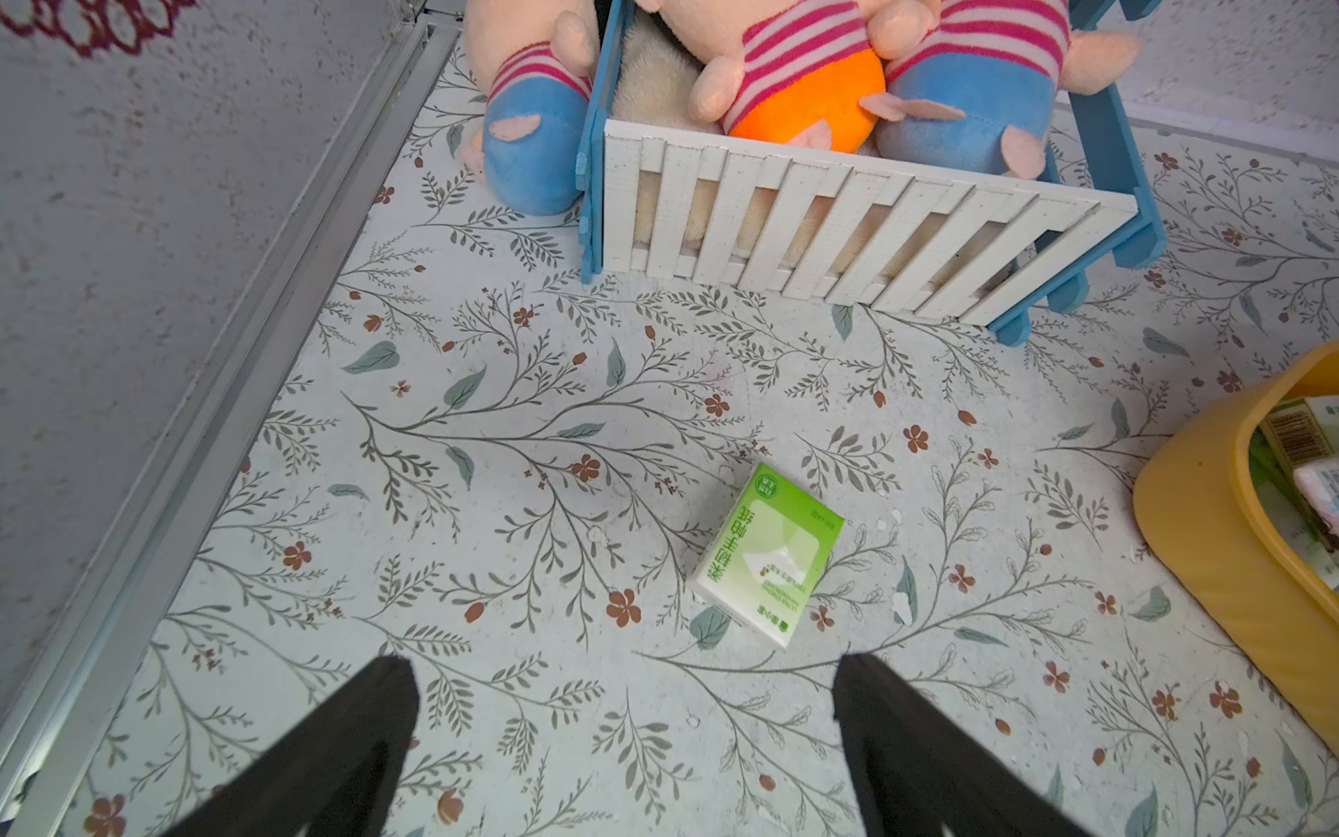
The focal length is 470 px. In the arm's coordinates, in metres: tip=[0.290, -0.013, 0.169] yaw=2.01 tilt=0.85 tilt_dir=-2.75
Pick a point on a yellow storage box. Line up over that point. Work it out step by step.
Yellow storage box: pixel (1192, 527)
Where the gripper would land: (622, 639)
Offset right in the picture: about 0.289 m
Offset up in the picture: about 0.048 m
Picture right, in the arm's axes = (cos(yaw), sin(yaw)) = (cos(2.01), sin(2.01)) = (-0.425, 0.905)
Picture up, in the arm's axes = (-sin(yaw), cos(yaw)) = (-0.905, -0.425)
Move = offset right * picture right + offset up * picture up = 0.289 * (-0.425, 0.905) + 0.048 * (-0.905, -0.425) = (-0.166, 0.241) m
Goal = tip + move = (0.290, -0.013) + (-0.166, 0.241) = (0.124, 0.228) m
Length of the move = sqrt((-0.166)^2 + 0.241^2) = 0.293 m
Lined up before the move (within 0.02 m)? 0.293 >= 0.02, so no
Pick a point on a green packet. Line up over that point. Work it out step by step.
Green packet: pixel (764, 559)
Where the gripper would land: (622, 639)
Offset right in the picture: about 0.070 m
Offset up in the picture: about 0.034 m
Picture right, in the arm's axes = (cos(yaw), sin(yaw)) = (cos(2.01), sin(2.01)) = (-0.425, 0.905)
Picture up, in the arm's axes = (-sin(yaw), cos(yaw)) = (-0.905, -0.425)
Move = offset right * picture right + offset up * picture up = 0.070 * (-0.425, 0.905) + 0.034 * (-0.905, -0.425) = (-0.061, 0.049) m
Goal = tip + move = (0.290, -0.013) + (-0.061, 0.049) = (0.229, 0.036) m
Length of the move = sqrt((-0.061)^2 + 0.049^2) = 0.078 m
Lined up before the move (within 0.02 m)? 0.078 >= 0.02, so no
